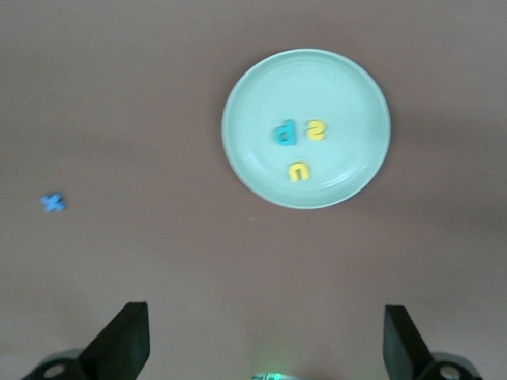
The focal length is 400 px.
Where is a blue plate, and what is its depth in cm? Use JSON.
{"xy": [306, 119], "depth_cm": 49.3}
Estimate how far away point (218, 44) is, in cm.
47.1
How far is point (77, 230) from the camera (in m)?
0.576
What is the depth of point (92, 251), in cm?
58.9
